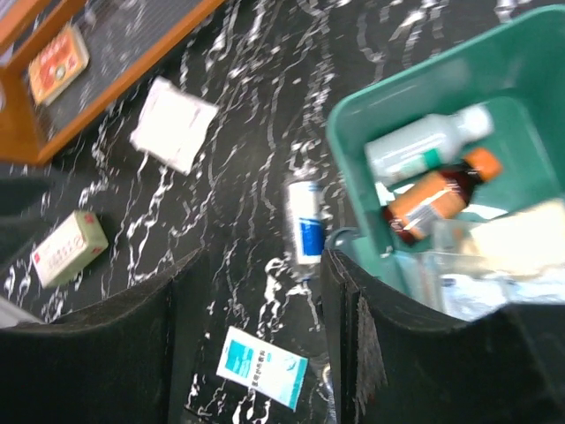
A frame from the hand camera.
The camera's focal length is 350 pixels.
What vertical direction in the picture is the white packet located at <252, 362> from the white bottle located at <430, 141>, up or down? Down.
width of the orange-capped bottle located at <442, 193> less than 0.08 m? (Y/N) Y.
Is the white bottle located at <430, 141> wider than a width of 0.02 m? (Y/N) Y.
